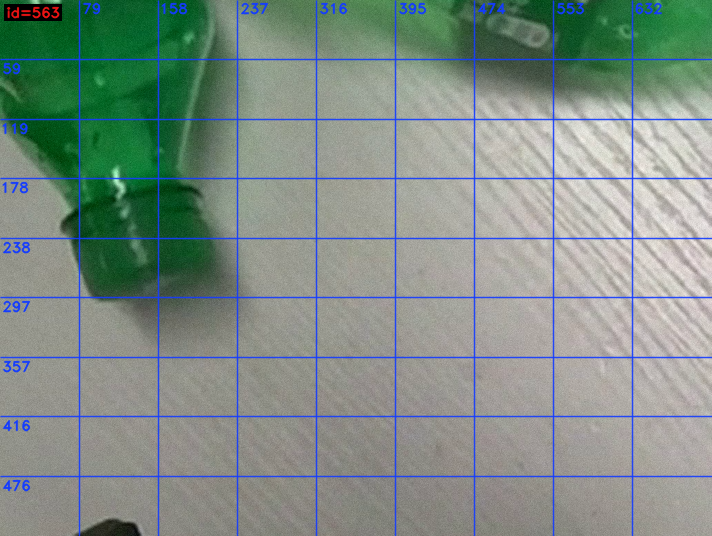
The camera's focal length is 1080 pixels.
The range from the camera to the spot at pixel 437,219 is 28 cm.
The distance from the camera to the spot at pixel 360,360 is 28 cm.
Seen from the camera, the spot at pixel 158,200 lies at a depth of 25 cm.
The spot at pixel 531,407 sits 27 cm from the camera.
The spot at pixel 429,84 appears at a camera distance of 28 cm.
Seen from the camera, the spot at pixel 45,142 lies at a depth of 25 cm.
